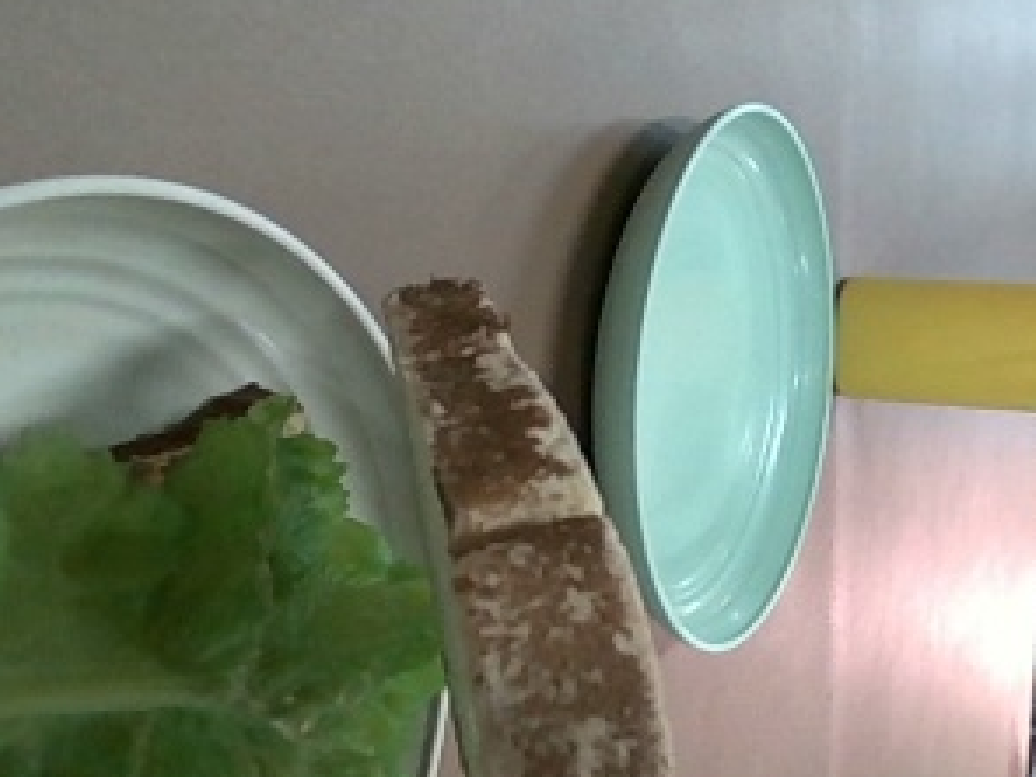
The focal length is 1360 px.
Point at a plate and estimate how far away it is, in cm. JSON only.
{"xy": [712, 397], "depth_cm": 53.5}
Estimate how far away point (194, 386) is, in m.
0.270
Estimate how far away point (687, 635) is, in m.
0.478
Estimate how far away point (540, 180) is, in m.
0.405
